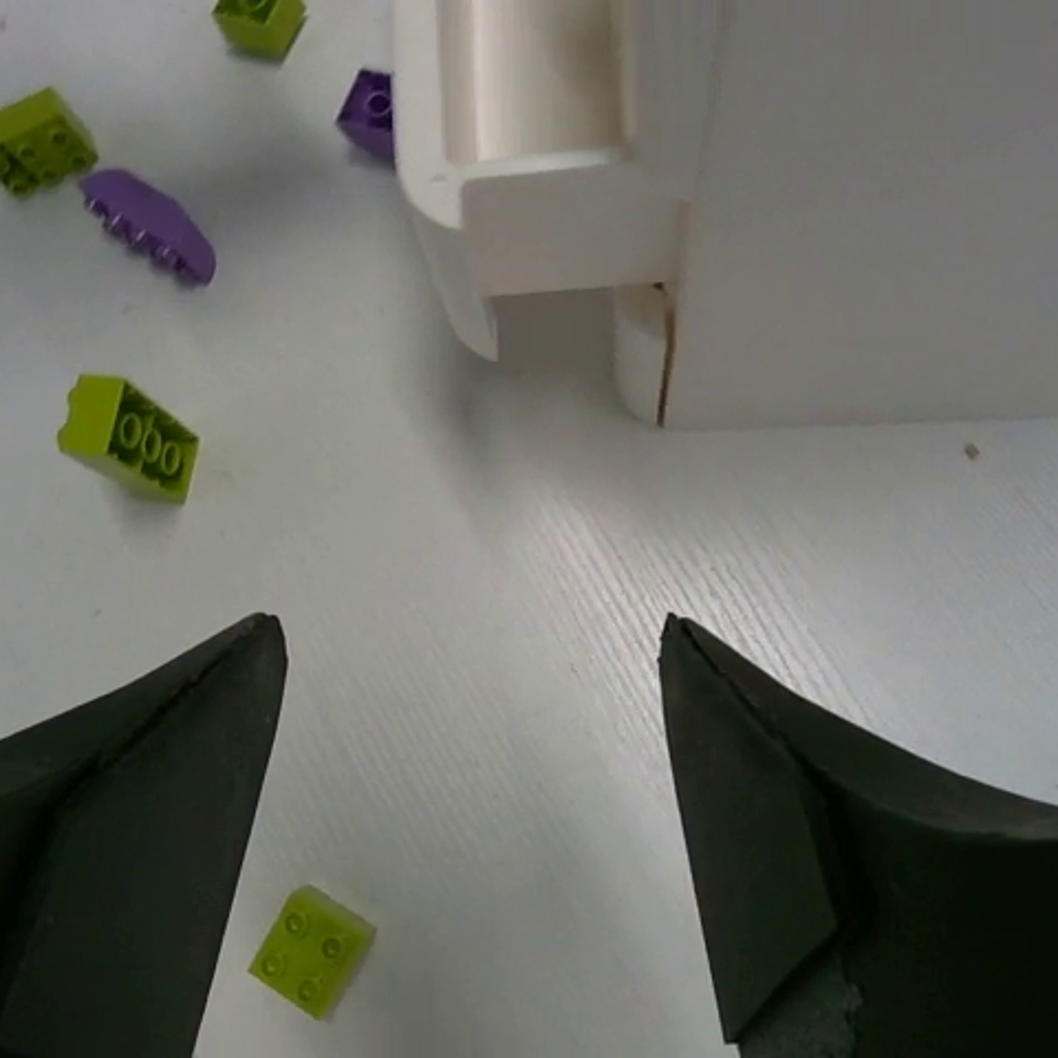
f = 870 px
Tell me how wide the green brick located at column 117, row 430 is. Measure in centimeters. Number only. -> 3.3
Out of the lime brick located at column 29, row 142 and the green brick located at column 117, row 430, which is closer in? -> green brick
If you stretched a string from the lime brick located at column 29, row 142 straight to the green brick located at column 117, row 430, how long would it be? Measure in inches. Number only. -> 7.3
